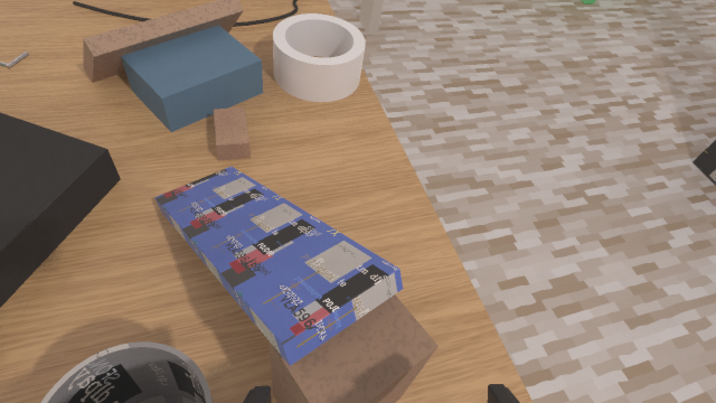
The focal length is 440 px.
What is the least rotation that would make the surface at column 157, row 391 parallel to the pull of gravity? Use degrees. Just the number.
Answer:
6
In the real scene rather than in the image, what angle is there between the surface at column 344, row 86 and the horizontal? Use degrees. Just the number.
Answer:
90
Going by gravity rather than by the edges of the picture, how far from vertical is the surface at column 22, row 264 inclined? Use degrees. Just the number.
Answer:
0
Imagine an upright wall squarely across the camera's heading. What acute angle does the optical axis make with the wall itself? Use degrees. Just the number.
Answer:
39
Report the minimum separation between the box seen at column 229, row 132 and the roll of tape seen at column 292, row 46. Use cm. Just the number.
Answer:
6.7
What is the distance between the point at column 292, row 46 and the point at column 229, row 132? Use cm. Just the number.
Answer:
16.3
